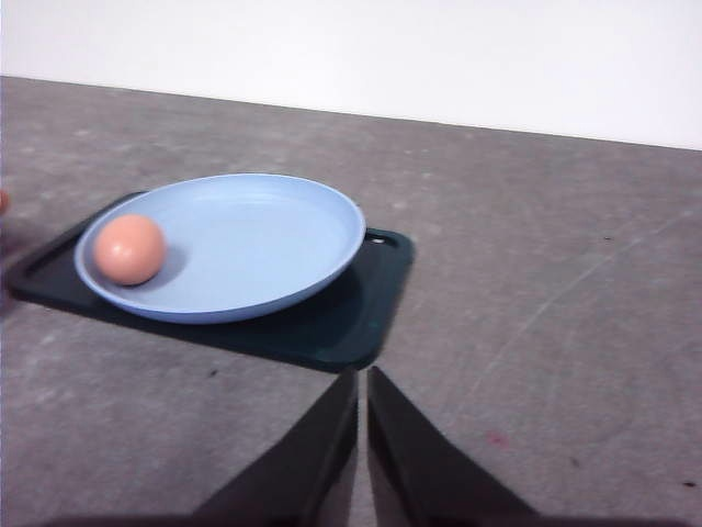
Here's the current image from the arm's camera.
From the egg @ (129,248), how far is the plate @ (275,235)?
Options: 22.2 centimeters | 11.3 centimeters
11.3 centimeters
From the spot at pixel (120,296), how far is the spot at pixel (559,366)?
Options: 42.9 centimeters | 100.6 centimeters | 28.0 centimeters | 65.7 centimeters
28.0 centimeters
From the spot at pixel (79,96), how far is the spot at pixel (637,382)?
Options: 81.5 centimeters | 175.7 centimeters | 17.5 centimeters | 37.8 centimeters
81.5 centimeters
